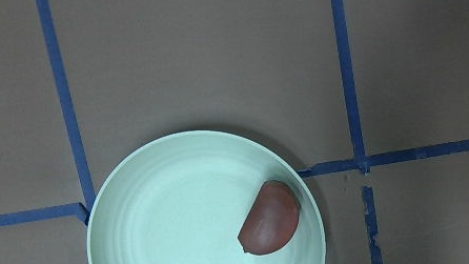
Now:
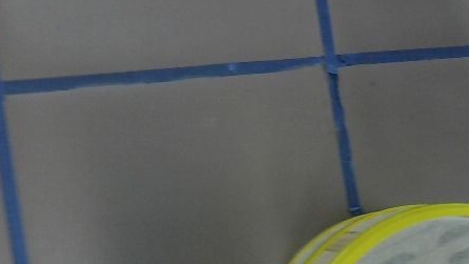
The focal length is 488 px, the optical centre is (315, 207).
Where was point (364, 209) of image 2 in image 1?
out of view
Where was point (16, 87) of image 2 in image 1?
out of view
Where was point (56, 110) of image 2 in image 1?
out of view
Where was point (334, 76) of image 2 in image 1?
out of view
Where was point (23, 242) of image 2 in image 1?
[344, 6]
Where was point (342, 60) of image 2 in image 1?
out of view
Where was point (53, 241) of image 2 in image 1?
[367, 5]
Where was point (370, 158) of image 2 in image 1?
out of view
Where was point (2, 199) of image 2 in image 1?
out of view
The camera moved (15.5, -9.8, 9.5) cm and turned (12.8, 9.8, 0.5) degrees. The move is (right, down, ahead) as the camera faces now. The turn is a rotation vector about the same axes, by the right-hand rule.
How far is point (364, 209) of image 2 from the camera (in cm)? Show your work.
Same point in image 1: out of view, so can't triangulate
Depth by eye: about 39.1 cm
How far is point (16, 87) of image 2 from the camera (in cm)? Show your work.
Same point in image 1: out of view, so can't triangulate
Depth by eye: about 34.4 cm
